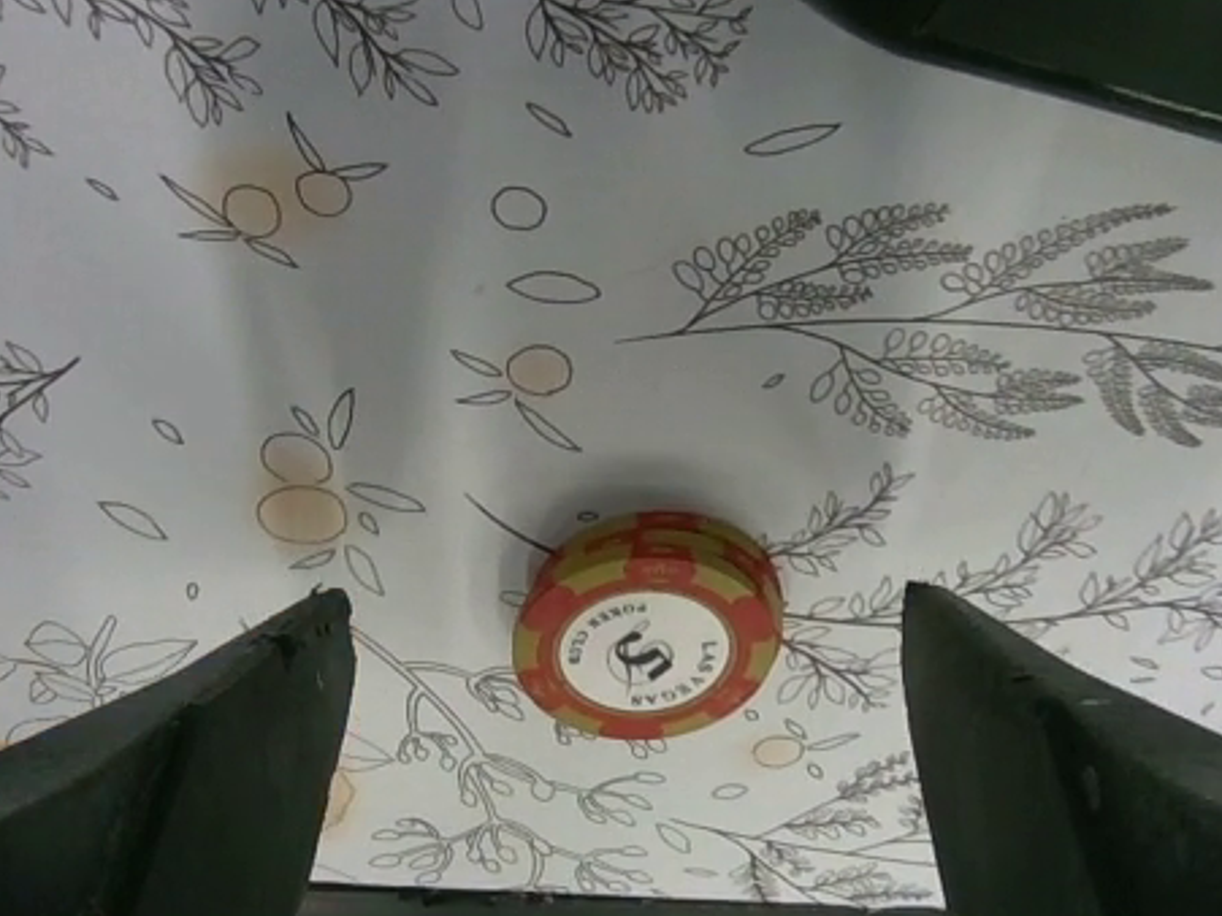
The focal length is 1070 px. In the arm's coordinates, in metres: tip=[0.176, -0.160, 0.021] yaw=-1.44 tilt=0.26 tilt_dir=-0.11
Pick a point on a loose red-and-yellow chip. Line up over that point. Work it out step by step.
Loose red-and-yellow chip: at (648, 621)
Going straight down, the gripper lands at: (620, 597)
Offset right in the picture ≈ 0.004 m
Offset up in the picture ≈ -0.005 m
Picture right, in the arm's axes = (cos(yaw), sin(yaw)) = (cos(-1.44), sin(-1.44)) = (0.130, -0.991)
Picture up, in the arm's axes = (-sin(yaw), cos(yaw)) = (0.991, 0.130)
Move = offset right × picture right + offset up × picture up = 0.004 × (0.130, -0.991) + (-0.005) × (0.991, 0.130) = (-0.004, -0.005) m
New position = tip + move = (0.176, -0.160) + (-0.004, -0.005) = (0.172, -0.165) m
Distance to move = √((-0.004)² + (-0.005)²) = 0.006 m
Lined up before moving (within 0.02 m)? 0.006 < 0.02, so yes
